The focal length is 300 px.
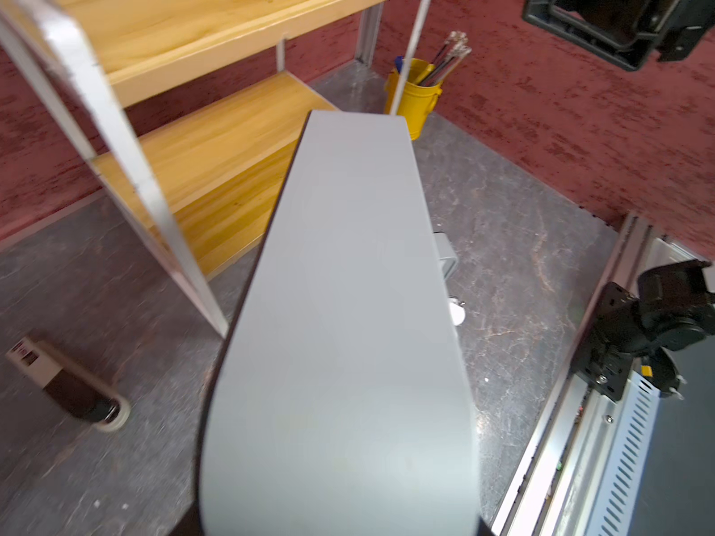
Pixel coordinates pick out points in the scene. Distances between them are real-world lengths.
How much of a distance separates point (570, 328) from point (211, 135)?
607 millimetres

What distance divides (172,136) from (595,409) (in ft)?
2.190

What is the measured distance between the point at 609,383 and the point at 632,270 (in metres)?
0.252

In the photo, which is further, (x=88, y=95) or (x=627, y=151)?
(x=627, y=151)

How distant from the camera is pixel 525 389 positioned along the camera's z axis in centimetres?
46.2

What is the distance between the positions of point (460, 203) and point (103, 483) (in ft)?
2.184

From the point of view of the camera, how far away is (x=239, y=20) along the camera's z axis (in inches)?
6.64

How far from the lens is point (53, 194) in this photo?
17.29 inches

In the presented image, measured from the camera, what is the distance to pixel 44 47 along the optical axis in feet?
0.418

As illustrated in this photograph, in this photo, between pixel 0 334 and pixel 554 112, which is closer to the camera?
pixel 0 334

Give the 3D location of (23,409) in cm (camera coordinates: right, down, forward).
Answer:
(-39.2, 15.5, 31.6)

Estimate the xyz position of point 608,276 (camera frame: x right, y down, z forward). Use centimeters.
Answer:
(45.6, 1.4, 60.0)

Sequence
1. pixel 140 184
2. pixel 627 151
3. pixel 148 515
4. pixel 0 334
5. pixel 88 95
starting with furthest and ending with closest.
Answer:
1. pixel 627 151
2. pixel 0 334
3. pixel 148 515
4. pixel 140 184
5. pixel 88 95

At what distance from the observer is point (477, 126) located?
78.5cm

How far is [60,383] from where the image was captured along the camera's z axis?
0.293 m

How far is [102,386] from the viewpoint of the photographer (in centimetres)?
33.5

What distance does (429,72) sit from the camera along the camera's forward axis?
1.908 feet

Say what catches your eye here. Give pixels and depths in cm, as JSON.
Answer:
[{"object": "yellow pen cup", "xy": [413, 100], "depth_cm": 60.2}]
